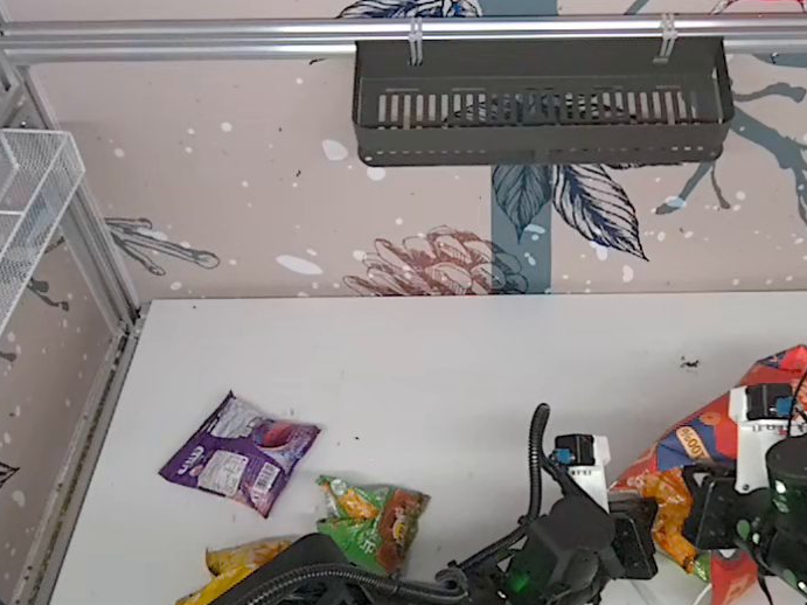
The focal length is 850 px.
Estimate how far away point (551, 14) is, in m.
0.954
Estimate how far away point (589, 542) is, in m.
0.691
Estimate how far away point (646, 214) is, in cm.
117.4
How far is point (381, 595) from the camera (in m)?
0.549
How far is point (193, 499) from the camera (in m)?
1.021
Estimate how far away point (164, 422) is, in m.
1.097
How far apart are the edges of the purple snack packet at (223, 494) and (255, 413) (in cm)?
10.5
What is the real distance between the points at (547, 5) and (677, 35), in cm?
15.2
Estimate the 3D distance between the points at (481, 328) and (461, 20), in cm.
43.4
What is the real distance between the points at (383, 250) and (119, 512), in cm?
48.8
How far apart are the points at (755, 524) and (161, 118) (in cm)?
83.8
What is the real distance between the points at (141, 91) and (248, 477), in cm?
47.7
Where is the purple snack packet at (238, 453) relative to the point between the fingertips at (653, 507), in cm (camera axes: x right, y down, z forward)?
-47.0, -4.4, 13.1
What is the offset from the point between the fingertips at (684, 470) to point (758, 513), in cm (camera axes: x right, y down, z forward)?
3.0, 2.1, -12.6
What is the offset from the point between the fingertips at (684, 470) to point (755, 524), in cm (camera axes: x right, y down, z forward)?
2.6, 3.0, -13.0
